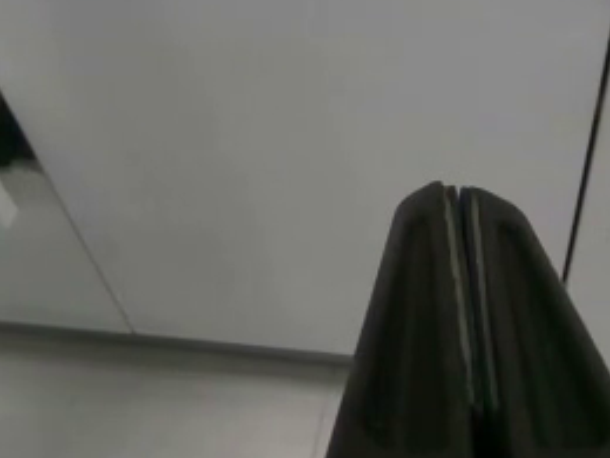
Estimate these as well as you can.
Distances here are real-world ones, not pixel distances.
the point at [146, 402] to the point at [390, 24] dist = 20.7 in
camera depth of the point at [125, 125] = 21.9 in
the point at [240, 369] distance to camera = 33.0 in
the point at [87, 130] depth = 22.3 in
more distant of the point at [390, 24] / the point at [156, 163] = the point at [156, 163]
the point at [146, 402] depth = 32.6 in
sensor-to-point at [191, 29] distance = 19.0 in
